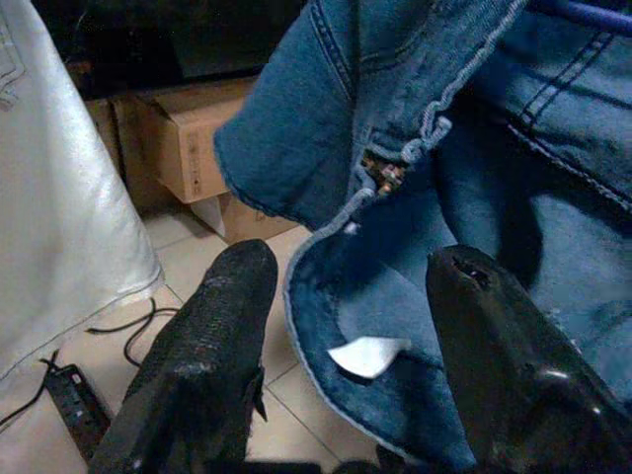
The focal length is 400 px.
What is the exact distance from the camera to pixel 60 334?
38.3 cm

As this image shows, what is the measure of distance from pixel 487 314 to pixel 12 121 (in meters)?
0.320

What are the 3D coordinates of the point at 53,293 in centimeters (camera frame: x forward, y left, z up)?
(35.4, 23.9, -5.3)

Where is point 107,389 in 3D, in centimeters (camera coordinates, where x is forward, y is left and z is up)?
(80.6, 43.6, -31.5)

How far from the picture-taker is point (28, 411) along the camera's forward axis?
754 mm

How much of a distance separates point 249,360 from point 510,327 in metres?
0.046

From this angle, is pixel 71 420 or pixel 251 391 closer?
pixel 251 391

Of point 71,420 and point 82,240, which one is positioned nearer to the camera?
point 82,240

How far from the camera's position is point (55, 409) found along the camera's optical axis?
0.764 metres

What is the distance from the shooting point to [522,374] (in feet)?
0.199

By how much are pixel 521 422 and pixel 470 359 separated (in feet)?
0.050

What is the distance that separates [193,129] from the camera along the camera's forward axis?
2.886 feet

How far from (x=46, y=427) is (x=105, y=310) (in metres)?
0.535

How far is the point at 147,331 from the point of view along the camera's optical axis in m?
0.924

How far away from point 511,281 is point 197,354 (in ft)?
0.193

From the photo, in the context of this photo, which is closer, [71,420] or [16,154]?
[16,154]

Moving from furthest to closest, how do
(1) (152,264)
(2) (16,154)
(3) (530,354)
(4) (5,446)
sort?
(4) (5,446), (1) (152,264), (2) (16,154), (3) (530,354)

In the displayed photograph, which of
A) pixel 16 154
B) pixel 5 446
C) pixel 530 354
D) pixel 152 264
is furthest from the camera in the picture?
pixel 5 446

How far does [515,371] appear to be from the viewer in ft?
0.202

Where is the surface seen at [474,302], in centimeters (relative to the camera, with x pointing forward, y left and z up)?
(7.5, -2.9, -1.3)

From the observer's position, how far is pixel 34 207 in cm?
30.2

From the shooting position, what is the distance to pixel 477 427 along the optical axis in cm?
7.2

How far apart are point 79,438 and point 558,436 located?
874 millimetres
